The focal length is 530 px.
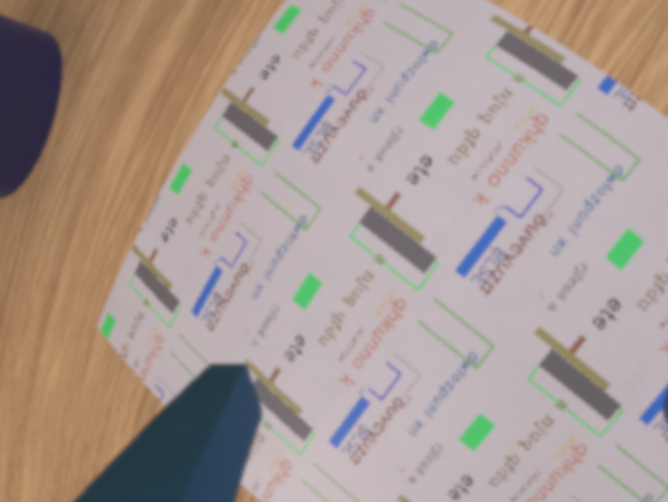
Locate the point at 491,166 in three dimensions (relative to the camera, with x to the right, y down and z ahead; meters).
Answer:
(0.051, -0.029, 0.170)

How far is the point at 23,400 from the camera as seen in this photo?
0.277 metres

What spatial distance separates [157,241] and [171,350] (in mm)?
47

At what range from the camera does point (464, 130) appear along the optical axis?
175 millimetres

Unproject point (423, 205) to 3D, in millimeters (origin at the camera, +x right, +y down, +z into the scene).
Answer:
(30, -16, 179)

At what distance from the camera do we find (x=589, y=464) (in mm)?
150

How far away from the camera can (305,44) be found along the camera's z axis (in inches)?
8.01

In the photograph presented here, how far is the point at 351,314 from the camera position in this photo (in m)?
0.188

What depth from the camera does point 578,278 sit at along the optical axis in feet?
0.512

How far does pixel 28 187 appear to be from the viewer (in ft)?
0.913

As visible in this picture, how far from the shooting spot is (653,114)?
14.8 cm

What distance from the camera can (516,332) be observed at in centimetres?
16.3

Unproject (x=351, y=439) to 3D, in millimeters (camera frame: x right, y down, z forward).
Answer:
(5, 69, 186)
